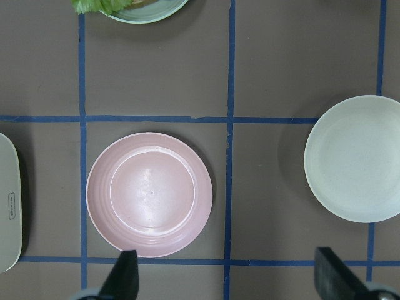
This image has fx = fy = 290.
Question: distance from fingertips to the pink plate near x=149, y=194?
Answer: 34.1 centimetres

